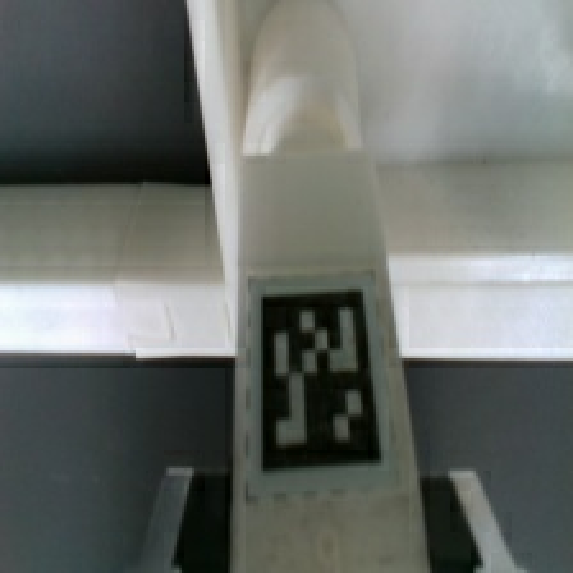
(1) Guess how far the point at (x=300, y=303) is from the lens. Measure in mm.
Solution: Maybe 72 millimetres.
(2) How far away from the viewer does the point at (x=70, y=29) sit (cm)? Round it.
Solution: Its depth is about 13 centimetres.
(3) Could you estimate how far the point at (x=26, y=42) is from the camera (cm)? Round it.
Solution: 13 centimetres.
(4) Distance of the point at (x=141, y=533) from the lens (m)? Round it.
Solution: Looks like 0.27 metres.
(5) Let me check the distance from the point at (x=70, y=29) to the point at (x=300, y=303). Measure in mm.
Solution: That's roughly 102 millimetres.
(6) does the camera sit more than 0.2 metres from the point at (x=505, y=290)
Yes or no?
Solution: no
